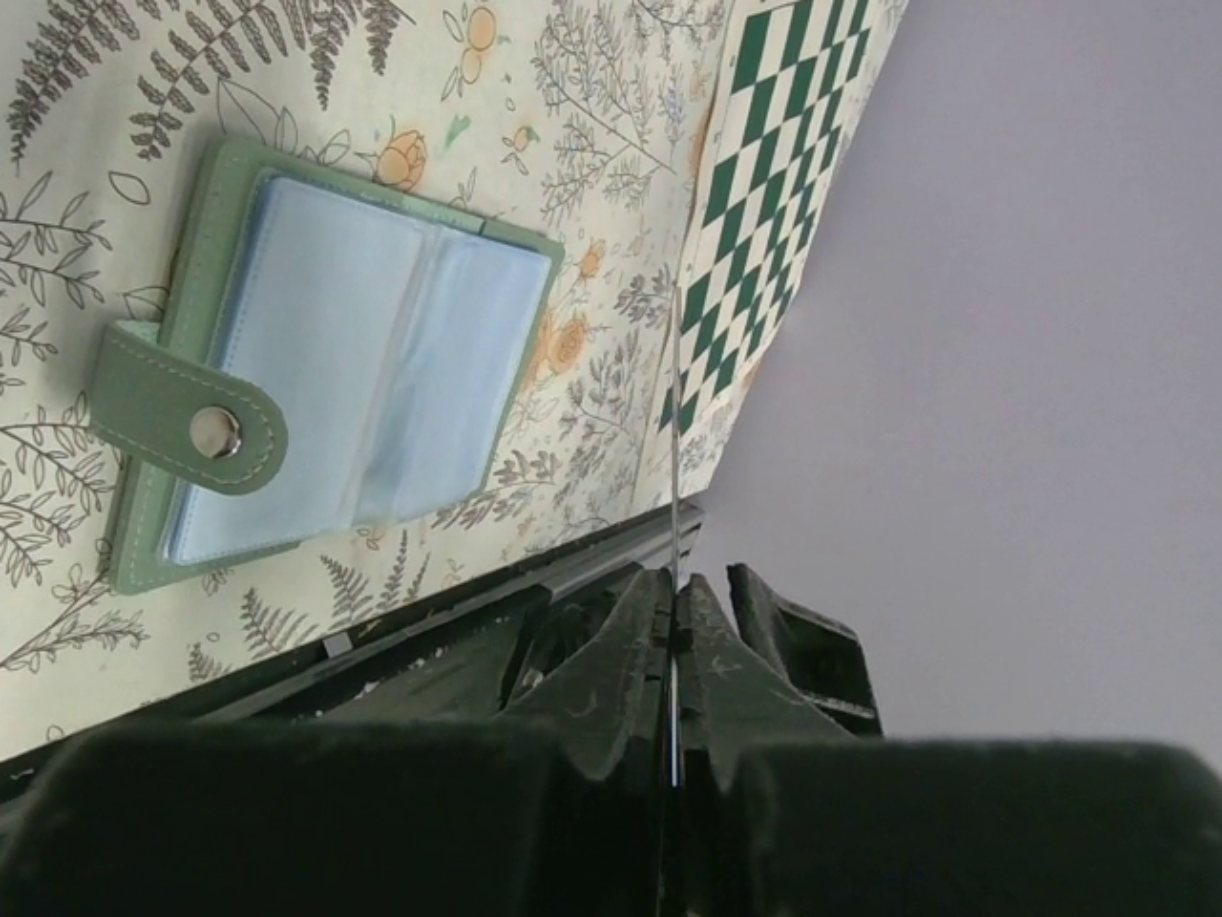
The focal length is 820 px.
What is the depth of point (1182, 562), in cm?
73.1
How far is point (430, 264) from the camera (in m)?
0.227
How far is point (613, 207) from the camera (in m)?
0.350
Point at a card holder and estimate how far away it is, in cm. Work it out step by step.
Pixel: (386, 268)
Edge pixels: (248, 559), (369, 184)
Apparent size = sqrt((369 - 248)^2 + (559 - 184)^2) = 394 px
Physical size: about 10.3 cm
Distance from the camera = focal length * physical size / apparent size = 820 * 10.3 / 394 = 21.4 cm
